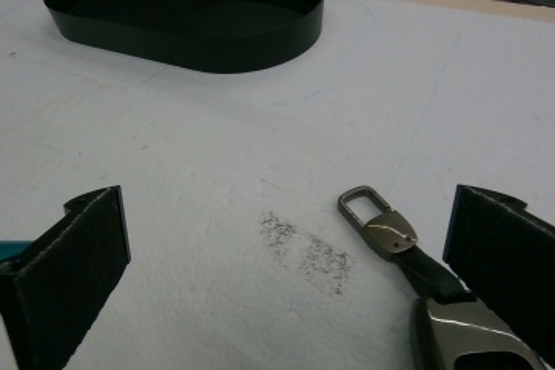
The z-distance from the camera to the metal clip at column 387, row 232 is 16cm.
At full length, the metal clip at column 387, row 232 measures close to 4cm.
